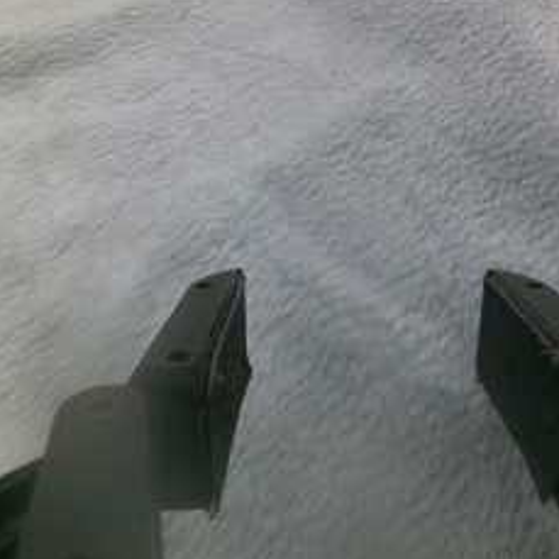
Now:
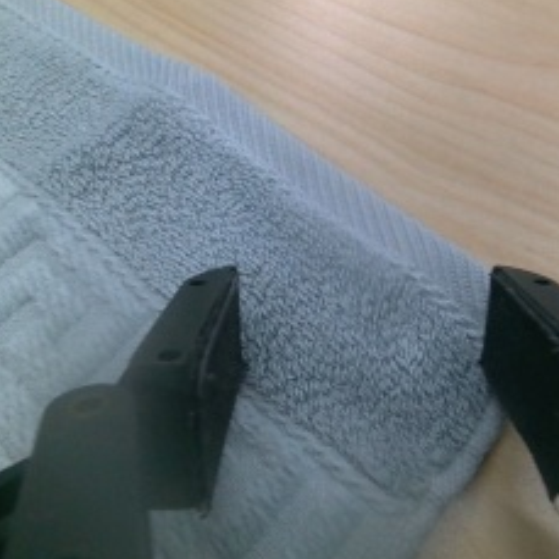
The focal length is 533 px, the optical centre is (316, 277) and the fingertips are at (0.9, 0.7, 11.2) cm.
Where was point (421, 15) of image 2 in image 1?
out of view
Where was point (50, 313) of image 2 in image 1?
[305, 128]
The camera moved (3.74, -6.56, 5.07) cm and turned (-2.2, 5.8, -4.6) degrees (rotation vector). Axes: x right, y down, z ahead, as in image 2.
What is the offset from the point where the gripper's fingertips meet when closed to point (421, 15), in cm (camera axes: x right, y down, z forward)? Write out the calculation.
Same point in image 1: out of view, so can't triangulate
Depth ≈ 16.6 cm
Right of the camera = (x − centre x) × depth / focal length = (421 − 316) × 16.6 / 533 = 3.3 cm
Down from the camera = (y − centre y) × depth / focal length = (15 − 277) × 16.6 / 533 = -8.2 cm
From the fingertips = (right, down, depth) − fingertips = (3.3, -8.2, 16.6) − (0.9, 0.7, 11.2) = (2.4, -8.9, 5.4) cm
Between the fingers? no
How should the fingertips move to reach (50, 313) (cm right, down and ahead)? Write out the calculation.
Same point in image 1: (305, 128)
Lens distortion: small
Without the rotation = (305, 128) rotated by (2.2, -5.8, 4.6) degrees = (263, 102)
Disparity in x = 263 − 50 = 213 px
Pixels from centre = 263 − 316 = -53 px
Depth = (focal length × move right − pixels from centre × move ahead) / disparity = (533 × 3.74 − (-53) × 5.07) / 213 = (1993.42 − (-268.71)) / 213 = 2262.13 / 213 = 10.6 cm
Right of the camera = (x − centre x) × depth / focal length = (50 − 316) × 10.6 / 533 = -5.3 cm
Down from the camera = (y − centre y) × depth / focal length = (313 − 277) × 10.6 / 533 = 0.7 cm
From the fingertips = (right, down, depth) − fingertips = (-5.3, 0.7, 10.6) − (0.9, 0.7, 11.2) = (-6.2, 0.0, -0.6) cm
Between the fingers? no
